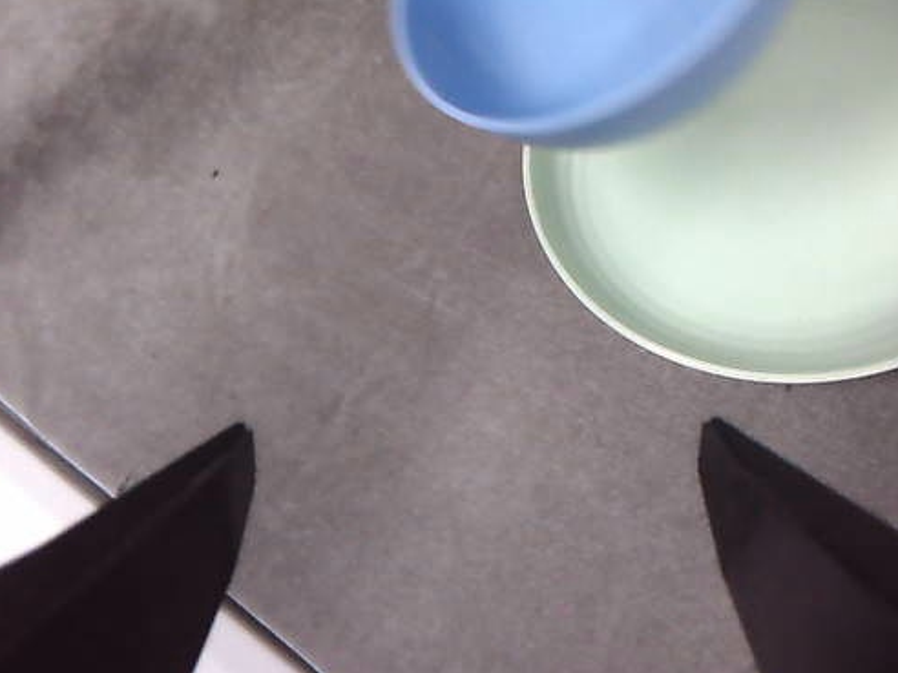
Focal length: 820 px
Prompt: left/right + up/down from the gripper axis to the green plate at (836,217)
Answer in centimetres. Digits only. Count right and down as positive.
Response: (+13.8, +3.1)

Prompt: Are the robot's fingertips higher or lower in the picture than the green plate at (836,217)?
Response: lower

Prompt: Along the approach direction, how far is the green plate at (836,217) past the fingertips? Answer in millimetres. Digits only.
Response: 196

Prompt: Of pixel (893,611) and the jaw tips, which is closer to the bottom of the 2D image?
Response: pixel (893,611)

